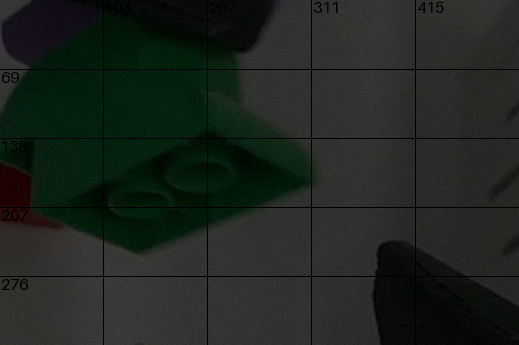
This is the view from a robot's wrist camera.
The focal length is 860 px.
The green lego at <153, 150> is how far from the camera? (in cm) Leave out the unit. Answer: 16.0
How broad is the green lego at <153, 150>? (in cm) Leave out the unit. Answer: 5.0
